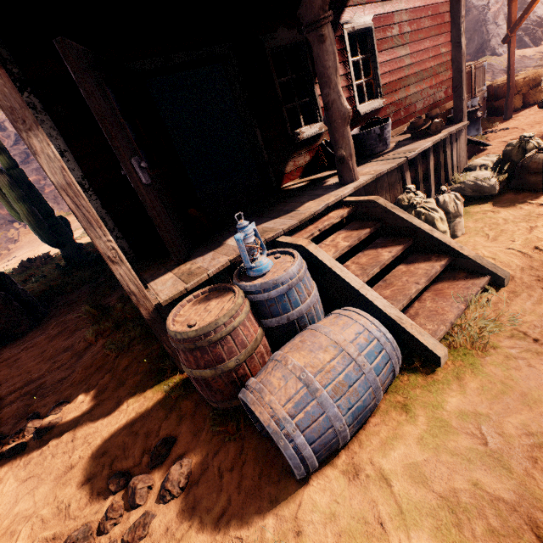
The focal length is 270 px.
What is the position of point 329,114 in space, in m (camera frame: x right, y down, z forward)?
(0.73, -1.98, 3.43)

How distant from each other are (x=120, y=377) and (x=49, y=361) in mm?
1910

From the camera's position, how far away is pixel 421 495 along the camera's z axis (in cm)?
142

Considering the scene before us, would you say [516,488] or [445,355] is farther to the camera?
[445,355]

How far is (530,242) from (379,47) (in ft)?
18.0

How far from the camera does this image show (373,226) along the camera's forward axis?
3.15 meters

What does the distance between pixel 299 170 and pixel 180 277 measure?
12.1 ft

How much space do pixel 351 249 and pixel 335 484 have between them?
2.95 metres

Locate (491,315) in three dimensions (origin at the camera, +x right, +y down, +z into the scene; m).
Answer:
(1.88, 0.37, 2.32)

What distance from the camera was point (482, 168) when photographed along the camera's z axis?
14.7 ft

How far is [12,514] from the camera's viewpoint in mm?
2092

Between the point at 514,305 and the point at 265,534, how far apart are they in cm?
256

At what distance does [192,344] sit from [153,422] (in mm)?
1168

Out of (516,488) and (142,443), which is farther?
(142,443)

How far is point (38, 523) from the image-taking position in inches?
77.7

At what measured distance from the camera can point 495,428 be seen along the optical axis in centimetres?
158

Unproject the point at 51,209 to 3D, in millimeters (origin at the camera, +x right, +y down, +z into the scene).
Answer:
(-7115, -1988, 8773)

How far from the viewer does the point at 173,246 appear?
10.1 feet

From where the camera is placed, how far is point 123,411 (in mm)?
2676

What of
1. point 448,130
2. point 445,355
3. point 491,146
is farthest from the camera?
point 491,146

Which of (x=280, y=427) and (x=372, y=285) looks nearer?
(x=280, y=427)

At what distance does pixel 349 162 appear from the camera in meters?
3.67

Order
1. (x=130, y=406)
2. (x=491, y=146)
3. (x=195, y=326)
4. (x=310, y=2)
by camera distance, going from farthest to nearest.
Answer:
(x=491, y=146) → (x=310, y=2) → (x=130, y=406) → (x=195, y=326)
